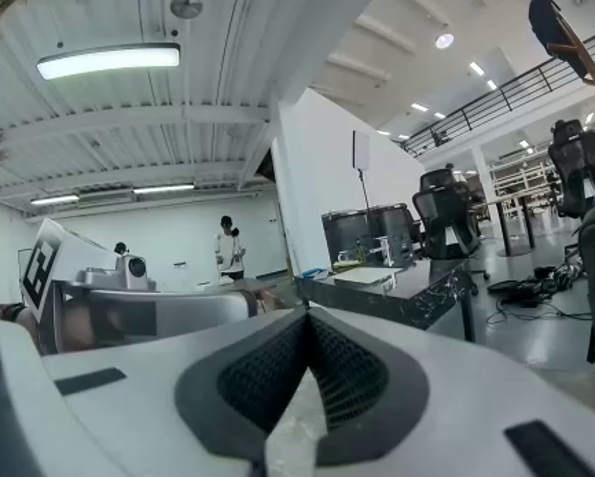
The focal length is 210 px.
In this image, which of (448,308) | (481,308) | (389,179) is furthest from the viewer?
(389,179)

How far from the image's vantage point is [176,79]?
5.458 feet

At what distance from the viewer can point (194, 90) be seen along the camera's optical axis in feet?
6.134

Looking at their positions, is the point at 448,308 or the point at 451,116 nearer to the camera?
the point at 448,308

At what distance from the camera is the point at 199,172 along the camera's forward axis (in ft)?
12.938

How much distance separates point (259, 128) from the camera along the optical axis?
9.281 ft

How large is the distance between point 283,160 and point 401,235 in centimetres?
203.7

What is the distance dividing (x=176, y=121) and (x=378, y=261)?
8.990 feet

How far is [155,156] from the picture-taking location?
3238 mm

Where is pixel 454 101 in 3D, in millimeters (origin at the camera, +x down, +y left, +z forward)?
(-4109, -4847, 4530)

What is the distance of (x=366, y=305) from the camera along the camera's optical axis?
83.9cm

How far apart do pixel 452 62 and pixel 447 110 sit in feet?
5.135

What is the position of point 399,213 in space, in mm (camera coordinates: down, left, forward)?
(-350, -1542, 2920)

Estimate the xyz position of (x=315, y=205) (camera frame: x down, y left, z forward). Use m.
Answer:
(-0.339, -0.183, 2.105)

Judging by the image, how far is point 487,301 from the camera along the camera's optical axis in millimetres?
1295

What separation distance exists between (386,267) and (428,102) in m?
7.068

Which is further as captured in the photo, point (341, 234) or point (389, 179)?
point (389, 179)

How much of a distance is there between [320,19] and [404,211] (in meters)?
2.768

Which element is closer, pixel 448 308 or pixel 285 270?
pixel 448 308

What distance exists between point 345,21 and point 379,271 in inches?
72.37

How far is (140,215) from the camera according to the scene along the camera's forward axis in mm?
4487

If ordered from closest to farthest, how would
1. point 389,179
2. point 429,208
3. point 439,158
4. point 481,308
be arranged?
point 481,308, point 429,208, point 389,179, point 439,158

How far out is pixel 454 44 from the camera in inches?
124.72
